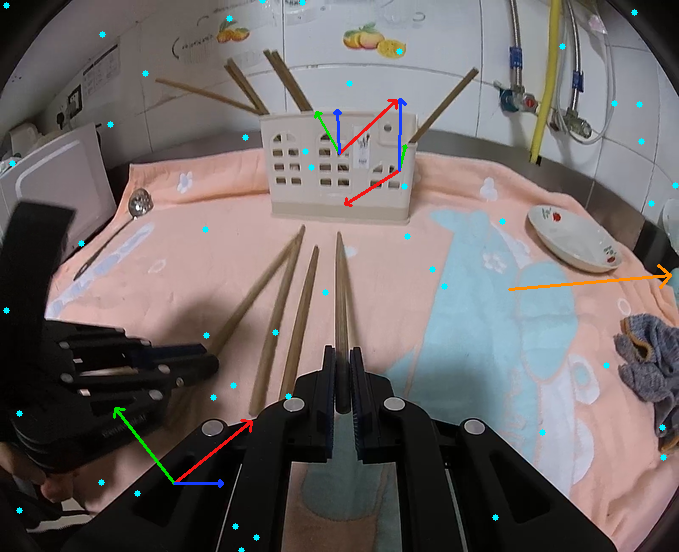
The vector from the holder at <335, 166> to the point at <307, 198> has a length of 5.8 cm.
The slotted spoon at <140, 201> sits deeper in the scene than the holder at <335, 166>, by 11.9 cm.
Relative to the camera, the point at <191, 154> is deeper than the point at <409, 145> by 13.7 cm.
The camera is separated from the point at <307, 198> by 32.2 cm.
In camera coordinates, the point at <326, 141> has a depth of 26.6 cm.
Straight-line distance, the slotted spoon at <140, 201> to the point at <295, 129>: 38.8 cm.
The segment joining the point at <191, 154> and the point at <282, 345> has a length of 43.7 cm.
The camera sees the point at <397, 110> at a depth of 34.7 cm.
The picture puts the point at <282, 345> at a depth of 18.7 cm.
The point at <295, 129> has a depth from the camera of 26.2 cm.
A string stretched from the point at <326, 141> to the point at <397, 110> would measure 18.5 cm.
